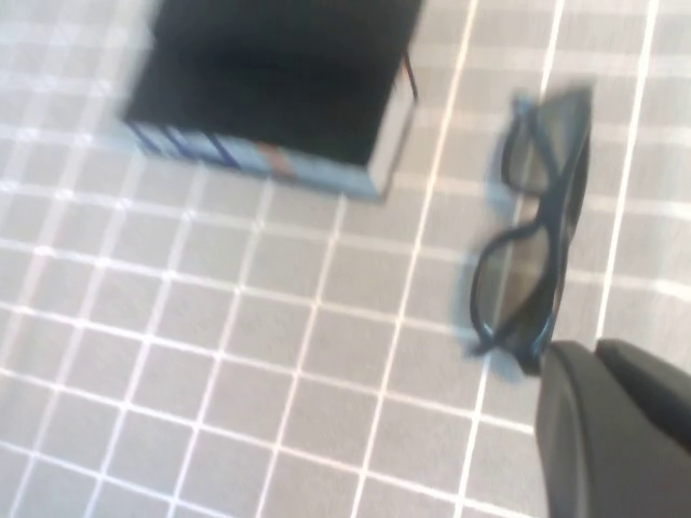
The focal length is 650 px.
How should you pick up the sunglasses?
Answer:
Gently by the frame, without touching the lenses.
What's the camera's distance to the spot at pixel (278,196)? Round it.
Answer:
39 cm.
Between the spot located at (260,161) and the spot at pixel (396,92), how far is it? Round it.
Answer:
9 cm.
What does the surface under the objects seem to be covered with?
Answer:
It seems to be covered with a checked fabric cloth.
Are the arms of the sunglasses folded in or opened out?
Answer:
The arms look folded in against the frame.
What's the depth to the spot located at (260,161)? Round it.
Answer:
38 cm.
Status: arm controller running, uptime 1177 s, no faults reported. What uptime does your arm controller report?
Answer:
The arm controller reports an uptime of 1177 s.
